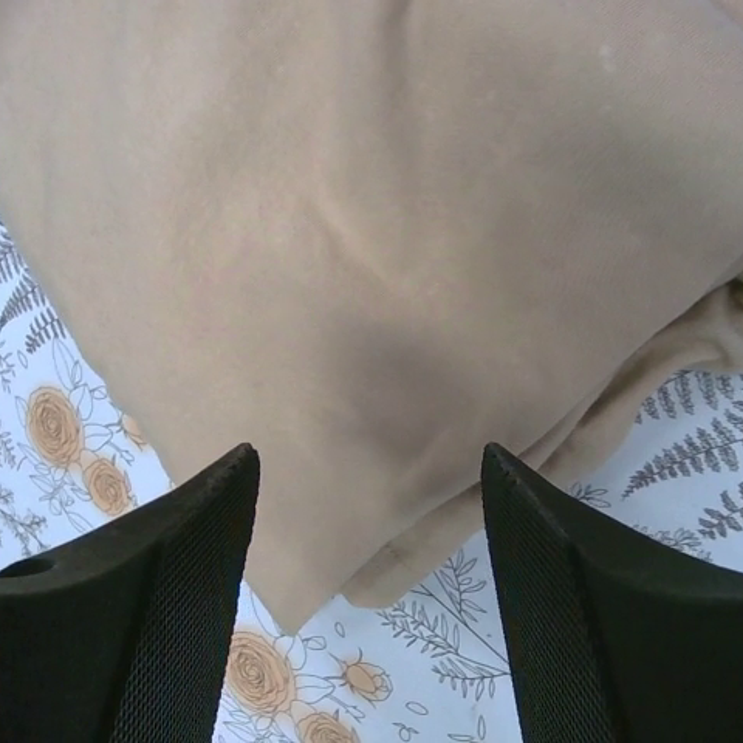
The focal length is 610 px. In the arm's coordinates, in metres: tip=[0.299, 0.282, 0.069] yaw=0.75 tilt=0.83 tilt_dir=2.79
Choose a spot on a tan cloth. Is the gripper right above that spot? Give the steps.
Tan cloth: at (378, 239)
Where the gripper would land: (408, 434)
Offset right in the image ≈ -0.009 m
Offset up in the image ≈ 0.053 m
Image right, in the arm's axes = (cos(yaw), sin(yaw)) = (cos(0.75), sin(0.75)) = (0.732, 0.682)
Image up, in the arm's axes = (-sin(yaw), cos(yaw)) = (-0.682, 0.732)
Move = offset right × image right + offset up × image up = -0.009 × (0.732, 0.682) + 0.053 × (-0.682, 0.732) = (-0.043, 0.033) m
Goal = tip + move = (0.299, 0.282) + (-0.043, 0.033) = (0.256, 0.315) m
Distance to move = √((-0.043)² + 0.033²) = 0.054 m
Lined up (within 0.02 m)? 0.054 ≥ 0.02, so no
